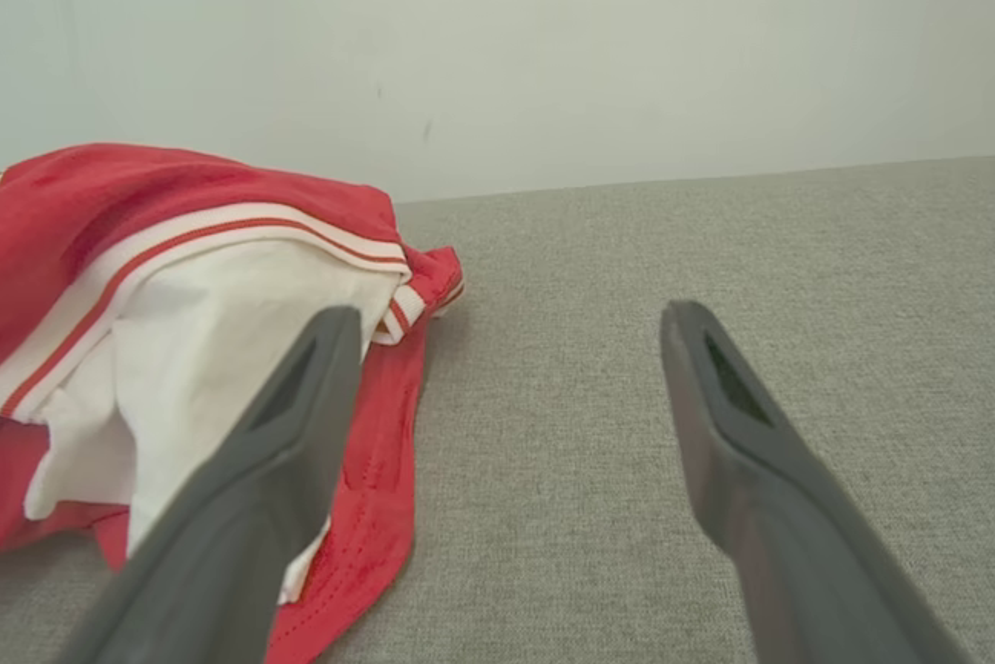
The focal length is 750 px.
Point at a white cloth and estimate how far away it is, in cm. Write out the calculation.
Location: (144, 407)
Endpoints: (26, 511), (327, 254)
Size in the image = √((327 − 26)² + (511 − 254)²) = 396 px
Actual size ≈ 11.3 cm
Depth = focal length × actual size / size in the image = 750 × 11.3 / 396 = 21.4 cm
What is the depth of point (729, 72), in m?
0.574
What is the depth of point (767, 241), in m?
0.362
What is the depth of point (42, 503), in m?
0.206
